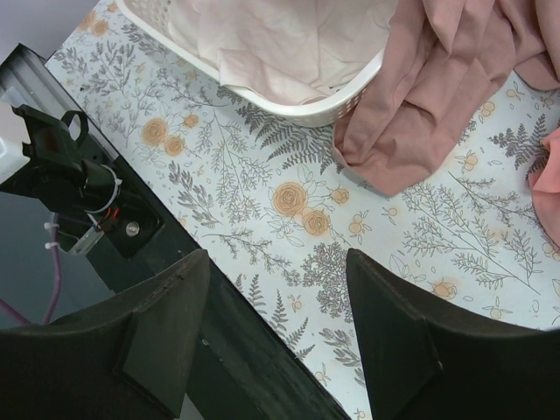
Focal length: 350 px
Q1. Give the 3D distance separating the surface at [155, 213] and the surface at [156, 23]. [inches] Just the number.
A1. 9.9

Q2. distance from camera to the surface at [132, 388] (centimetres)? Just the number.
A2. 7.4

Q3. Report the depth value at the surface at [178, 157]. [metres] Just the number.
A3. 0.445

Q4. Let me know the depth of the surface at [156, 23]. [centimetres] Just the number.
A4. 45.1

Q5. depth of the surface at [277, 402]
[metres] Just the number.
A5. 0.354

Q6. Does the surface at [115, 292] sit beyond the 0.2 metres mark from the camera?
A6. yes

